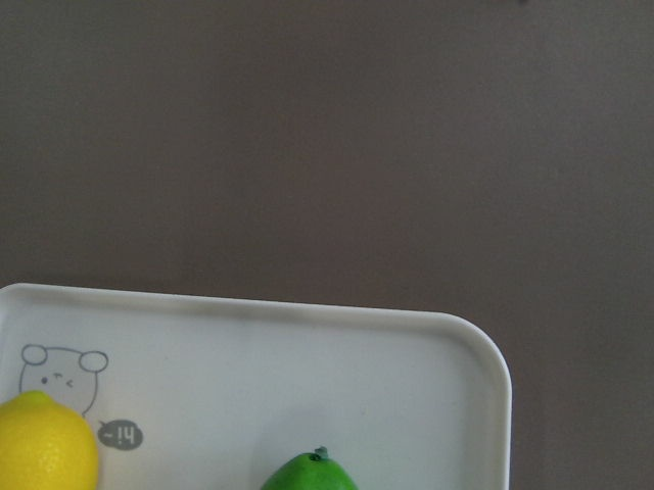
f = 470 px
The camera is separated from point <259, 438> by 248 mm.
The distance between the lens and point <127, 207> is 289 mm.
The segment joining point <127, 207> and point <59, 258> has a length of 54 mm.
Judging by eye, point <227, 197> is 276 mm from the camera.
The estimated distance from point <74, 394> to point <14, 378> is 43 mm.
For point <480, 462> versus point <74, 394>, closer to the camera is point <480, 462>.
The image puts point <14, 378> at a depth of 284 mm.
